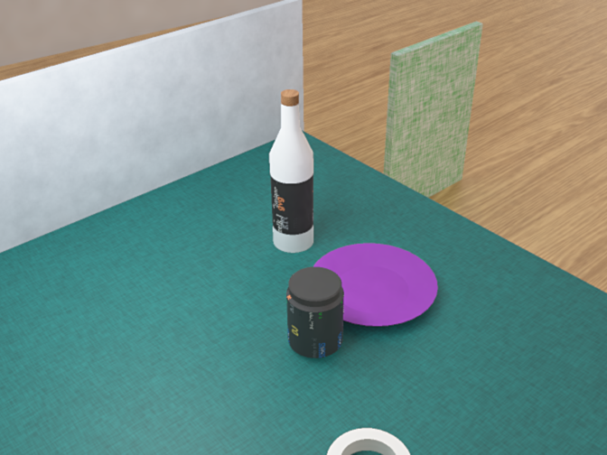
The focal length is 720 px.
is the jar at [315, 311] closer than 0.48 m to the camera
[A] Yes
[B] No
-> [B] No
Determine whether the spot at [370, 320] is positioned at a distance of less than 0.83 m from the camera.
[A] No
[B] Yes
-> [A] No
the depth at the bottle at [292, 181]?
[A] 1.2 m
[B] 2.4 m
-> [A] 1.2 m
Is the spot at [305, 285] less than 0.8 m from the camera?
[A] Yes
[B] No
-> [B] No
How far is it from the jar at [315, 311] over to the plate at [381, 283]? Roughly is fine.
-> 0.2 m
